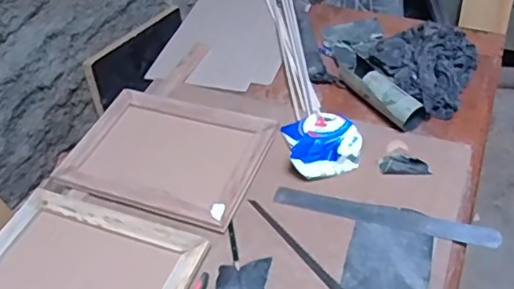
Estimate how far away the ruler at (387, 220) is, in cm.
79.6
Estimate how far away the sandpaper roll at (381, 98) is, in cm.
95.5
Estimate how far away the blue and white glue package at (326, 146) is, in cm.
87.8
